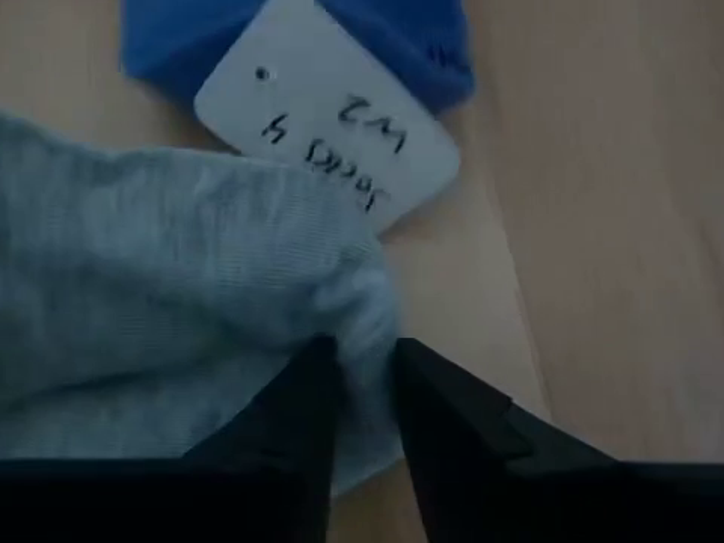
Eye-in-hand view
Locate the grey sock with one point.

(58,302)

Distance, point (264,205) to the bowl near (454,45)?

not found

